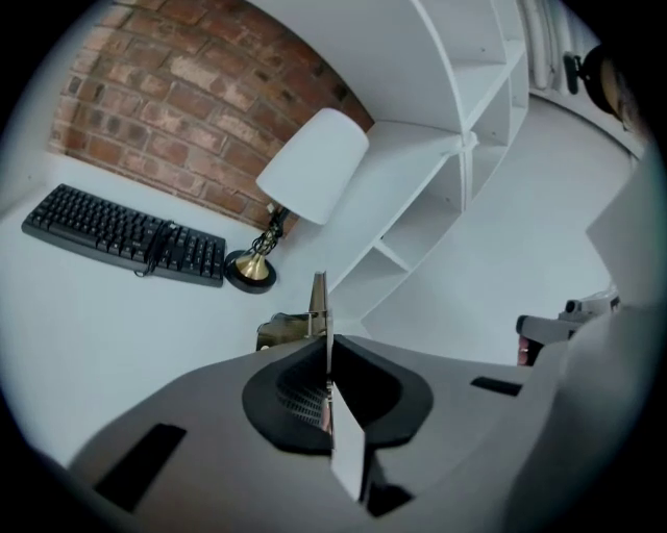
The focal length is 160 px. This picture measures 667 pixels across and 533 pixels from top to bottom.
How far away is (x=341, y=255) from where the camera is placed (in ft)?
0.94

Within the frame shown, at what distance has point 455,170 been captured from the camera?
0.825 feet

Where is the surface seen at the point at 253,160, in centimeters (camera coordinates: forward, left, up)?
(32.6, 19.5, 25.7)

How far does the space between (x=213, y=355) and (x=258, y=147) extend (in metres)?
0.44

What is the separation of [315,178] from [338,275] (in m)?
0.17

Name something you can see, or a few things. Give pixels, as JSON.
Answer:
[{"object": "panel", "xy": [319, 302]}]

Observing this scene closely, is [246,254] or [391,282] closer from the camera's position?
[246,254]

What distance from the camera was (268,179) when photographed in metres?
0.22

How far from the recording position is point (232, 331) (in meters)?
0.23

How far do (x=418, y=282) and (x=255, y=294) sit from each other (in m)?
0.53

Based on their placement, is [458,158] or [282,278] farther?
[282,278]

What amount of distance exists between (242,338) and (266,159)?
40.8 cm

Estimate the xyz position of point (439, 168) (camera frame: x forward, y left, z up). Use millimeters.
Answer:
(207, -177, 159)

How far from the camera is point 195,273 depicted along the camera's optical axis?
0.23 meters

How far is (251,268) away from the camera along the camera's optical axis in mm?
325

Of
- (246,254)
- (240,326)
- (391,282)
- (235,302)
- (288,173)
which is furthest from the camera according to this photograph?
(391,282)

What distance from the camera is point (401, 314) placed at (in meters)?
0.53

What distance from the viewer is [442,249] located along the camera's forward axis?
0.53 m
